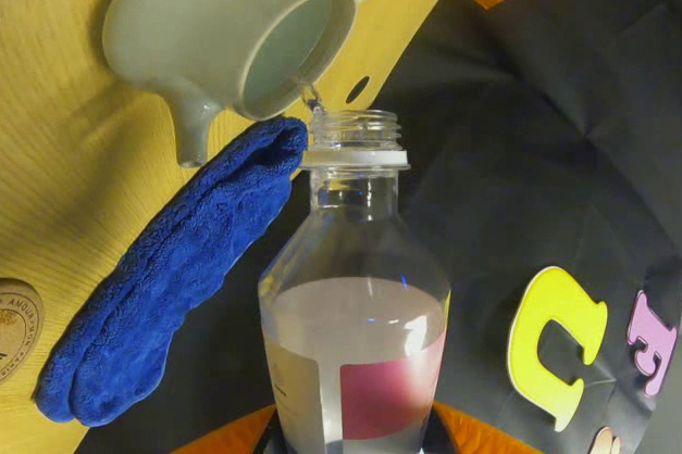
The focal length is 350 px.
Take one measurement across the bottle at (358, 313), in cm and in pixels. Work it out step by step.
True size ≈ 5.0 cm
Edges: (261, 313), (447, 313)
Apparent size = 447 - 261 = 186 px
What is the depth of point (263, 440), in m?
0.102
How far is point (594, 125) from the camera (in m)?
0.603
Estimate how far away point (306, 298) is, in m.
0.084
